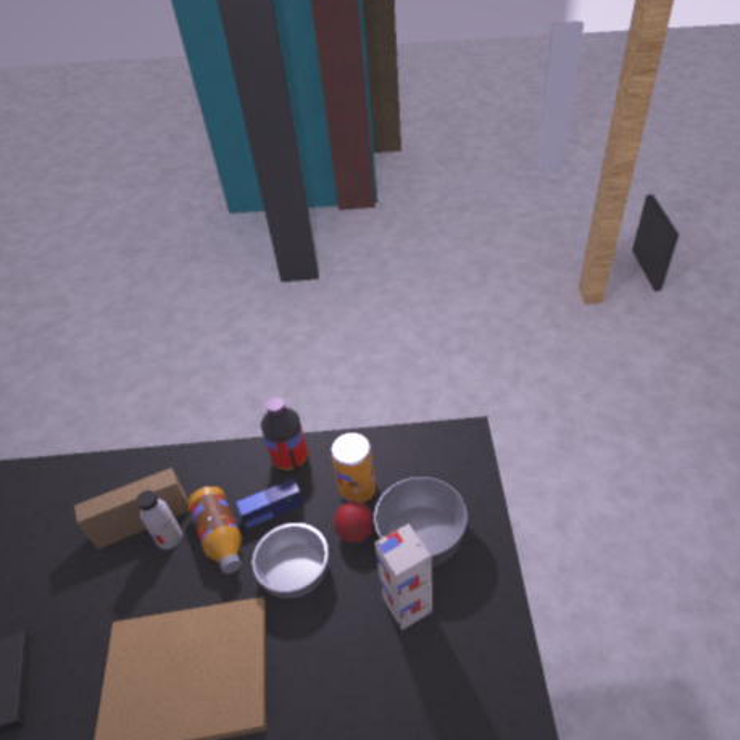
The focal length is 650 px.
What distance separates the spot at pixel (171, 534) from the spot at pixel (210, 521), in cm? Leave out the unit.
8
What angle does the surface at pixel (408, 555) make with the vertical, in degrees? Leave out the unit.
89
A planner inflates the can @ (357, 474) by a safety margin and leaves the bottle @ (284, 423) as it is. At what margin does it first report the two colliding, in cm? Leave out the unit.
8
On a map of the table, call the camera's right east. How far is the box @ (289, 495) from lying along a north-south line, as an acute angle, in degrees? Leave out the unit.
71
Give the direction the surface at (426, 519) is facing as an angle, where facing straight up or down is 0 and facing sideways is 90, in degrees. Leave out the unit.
0
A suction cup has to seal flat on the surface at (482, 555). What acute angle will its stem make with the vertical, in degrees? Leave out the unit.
0
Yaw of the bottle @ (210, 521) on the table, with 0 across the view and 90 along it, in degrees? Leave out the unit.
64
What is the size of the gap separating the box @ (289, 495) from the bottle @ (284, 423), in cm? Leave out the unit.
4
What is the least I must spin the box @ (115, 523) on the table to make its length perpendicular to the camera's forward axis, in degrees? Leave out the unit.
25
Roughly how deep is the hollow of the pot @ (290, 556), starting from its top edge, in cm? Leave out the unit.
4
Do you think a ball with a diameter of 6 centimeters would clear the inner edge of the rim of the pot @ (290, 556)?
Yes.
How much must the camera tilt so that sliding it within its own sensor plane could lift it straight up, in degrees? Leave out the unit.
45
